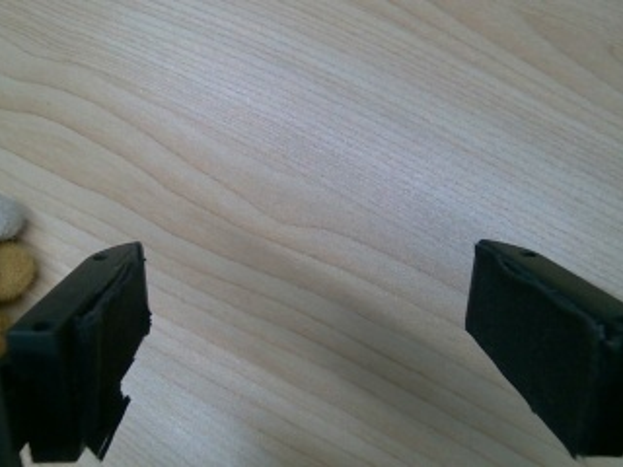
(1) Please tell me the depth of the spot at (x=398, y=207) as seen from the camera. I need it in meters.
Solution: 0.155 m
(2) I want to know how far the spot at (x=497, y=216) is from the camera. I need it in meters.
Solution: 0.155 m
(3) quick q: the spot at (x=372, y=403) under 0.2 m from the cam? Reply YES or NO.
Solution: YES
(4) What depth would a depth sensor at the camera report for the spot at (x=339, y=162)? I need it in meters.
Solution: 0.159 m
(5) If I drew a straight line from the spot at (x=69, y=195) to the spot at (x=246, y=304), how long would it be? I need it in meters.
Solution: 0.082 m
